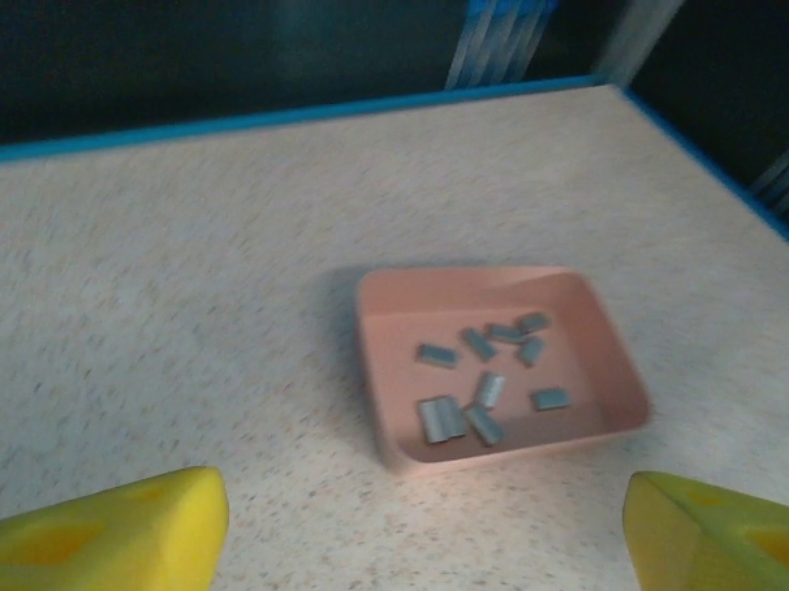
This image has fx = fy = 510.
What's the distance to the pink tray at x=409, y=306 from the camera position?
About 36.3 centimeters from the camera.
lateral delta fingertips to the pink tray at x=409, y=306
Estimate: 1.1 centimeters to the left.
